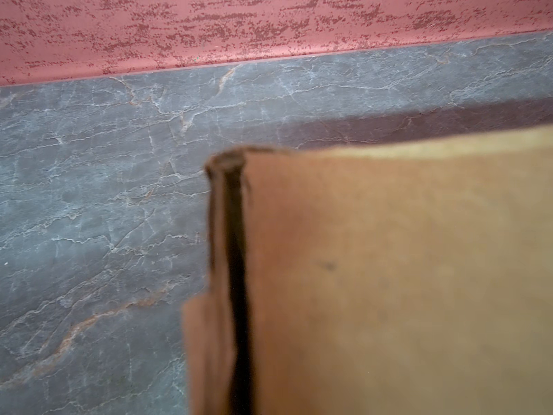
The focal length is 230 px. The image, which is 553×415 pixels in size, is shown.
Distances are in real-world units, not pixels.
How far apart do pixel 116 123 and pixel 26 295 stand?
17.2 cm

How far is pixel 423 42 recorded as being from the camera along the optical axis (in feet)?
1.059

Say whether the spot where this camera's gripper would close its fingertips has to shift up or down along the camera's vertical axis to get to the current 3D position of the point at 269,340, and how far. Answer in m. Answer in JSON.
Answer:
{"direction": "down", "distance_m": 0.021}

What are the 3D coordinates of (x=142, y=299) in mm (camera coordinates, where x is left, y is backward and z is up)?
(104, -171, -67)

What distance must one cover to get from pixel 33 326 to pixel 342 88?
0.349 m

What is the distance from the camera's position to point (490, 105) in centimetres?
26.4

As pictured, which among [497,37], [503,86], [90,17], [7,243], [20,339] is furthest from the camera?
[497,37]

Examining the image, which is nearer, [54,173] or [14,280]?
[14,280]

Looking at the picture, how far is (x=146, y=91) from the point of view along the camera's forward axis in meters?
0.261

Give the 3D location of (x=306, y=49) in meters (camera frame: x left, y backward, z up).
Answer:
(-0.037, -0.308, 0.193)

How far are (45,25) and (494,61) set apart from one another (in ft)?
1.690

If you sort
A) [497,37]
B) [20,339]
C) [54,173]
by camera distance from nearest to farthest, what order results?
[20,339] < [54,173] < [497,37]

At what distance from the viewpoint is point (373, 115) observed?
25.5cm

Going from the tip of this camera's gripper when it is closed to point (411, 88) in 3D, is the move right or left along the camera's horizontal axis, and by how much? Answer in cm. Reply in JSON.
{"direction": "right", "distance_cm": 15.5}

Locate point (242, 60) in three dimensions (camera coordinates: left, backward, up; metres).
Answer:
(0.045, -0.299, 0.179)

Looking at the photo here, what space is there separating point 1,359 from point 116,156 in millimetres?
173

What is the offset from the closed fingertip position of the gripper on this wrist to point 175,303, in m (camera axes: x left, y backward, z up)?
(0.068, -0.076, -0.019)

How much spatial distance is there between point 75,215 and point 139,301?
0.103m

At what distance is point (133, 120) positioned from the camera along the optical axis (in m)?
0.243

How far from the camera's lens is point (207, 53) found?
11.65 inches

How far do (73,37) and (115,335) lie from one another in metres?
0.323

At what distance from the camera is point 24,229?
0.616ft

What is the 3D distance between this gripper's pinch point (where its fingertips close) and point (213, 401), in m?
0.089

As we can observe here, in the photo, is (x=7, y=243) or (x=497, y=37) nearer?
(x=7, y=243)

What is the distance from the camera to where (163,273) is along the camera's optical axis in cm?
17.9

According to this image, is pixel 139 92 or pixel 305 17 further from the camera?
pixel 305 17

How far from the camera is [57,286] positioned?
0.171m
